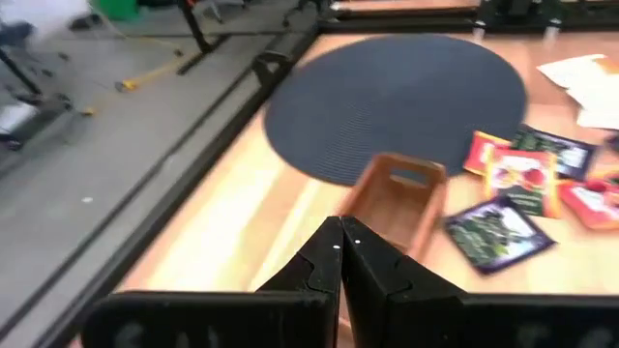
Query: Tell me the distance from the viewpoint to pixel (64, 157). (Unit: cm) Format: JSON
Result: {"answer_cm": 220.1}
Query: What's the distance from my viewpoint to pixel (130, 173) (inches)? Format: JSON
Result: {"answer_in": 75.4}
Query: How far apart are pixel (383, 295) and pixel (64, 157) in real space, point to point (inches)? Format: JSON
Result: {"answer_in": 109.6}
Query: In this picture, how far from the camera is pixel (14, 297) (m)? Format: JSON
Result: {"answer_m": 1.445}
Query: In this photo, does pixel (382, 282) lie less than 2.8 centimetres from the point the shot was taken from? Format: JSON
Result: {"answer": false}
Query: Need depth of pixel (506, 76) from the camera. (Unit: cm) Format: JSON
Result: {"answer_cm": 45.1}
